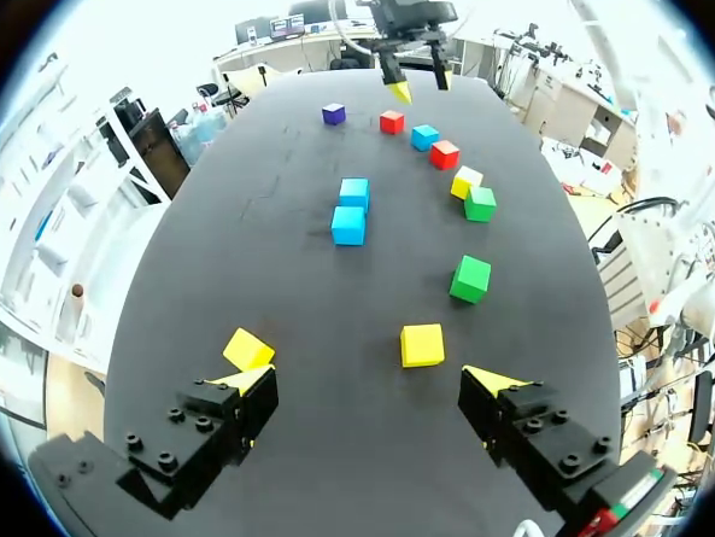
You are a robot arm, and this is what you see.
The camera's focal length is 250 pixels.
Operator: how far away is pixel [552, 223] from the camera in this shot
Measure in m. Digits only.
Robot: 0.277
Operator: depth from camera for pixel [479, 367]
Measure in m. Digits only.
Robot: 0.200
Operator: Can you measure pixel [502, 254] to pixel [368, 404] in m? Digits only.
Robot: 0.215
